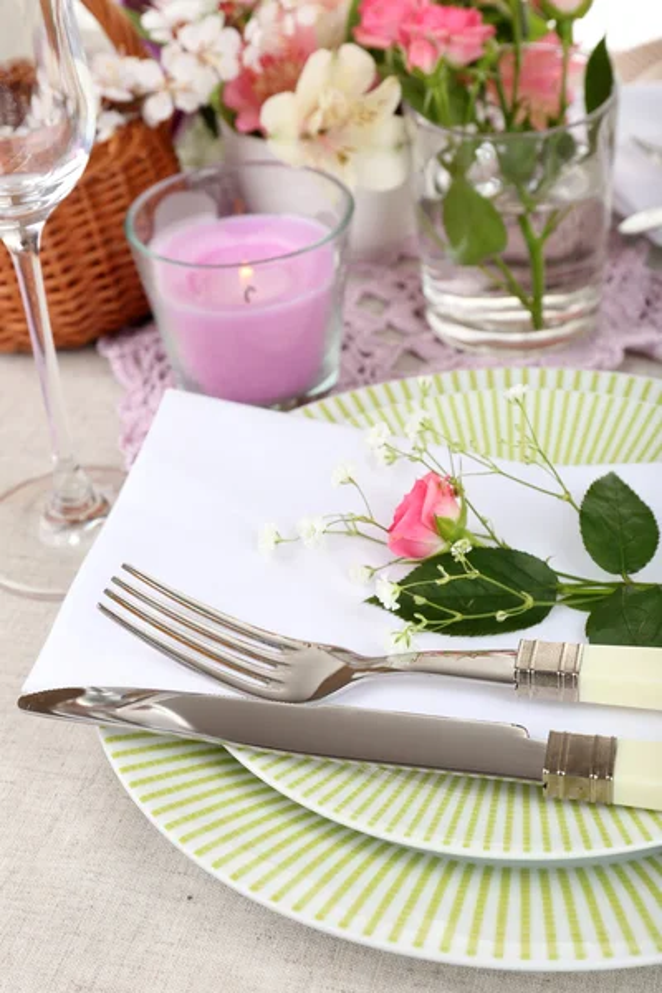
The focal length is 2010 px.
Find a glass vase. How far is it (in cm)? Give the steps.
Pixel: (513, 230)
Endpoints: (497, 353), (527, 131)
Apparent span = √((527 − 497)² + (353 − 131)²) = 224 px
True span ≈ 7.8 cm
Depth = focal length × true span / apparent span = 2010 × 7.8 / 224 = 70.0 cm
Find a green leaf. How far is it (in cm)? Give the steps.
Pixel: (480, 591)
Endpoints: (369, 601), (555, 585)
Apparent span = √((555 − 369)² + (601 − 585)²) = 187 px
True span ≈ 5.2 cm
Depth = focal length × true span / apparent span = 2010 × 5.2 / 187 = 55.9 cm
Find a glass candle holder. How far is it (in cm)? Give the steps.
Pixel: (247, 278)
Endpoints: (217, 167), (280, 406)
Apparent span = √((280 − 217)² + (406 − 167)²) = 247 px
True span ≈ 8.7 cm
Depth = focal length × true span / apparent span = 2010 × 8.7 / 247 = 70.8 cm
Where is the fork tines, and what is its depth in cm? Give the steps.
Pixel: (196, 633)
Endpoints: (106, 588), (280, 674)
Apparent span = √((280 − 106)² + (674 − 588)²) = 194 px
True span ≈ 5.3 cm
Depth = focal length × true span / apparent span = 2010 × 5.3 / 194 = 54.9 cm
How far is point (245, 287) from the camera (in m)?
0.683
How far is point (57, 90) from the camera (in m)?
0.587
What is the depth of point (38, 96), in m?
0.585
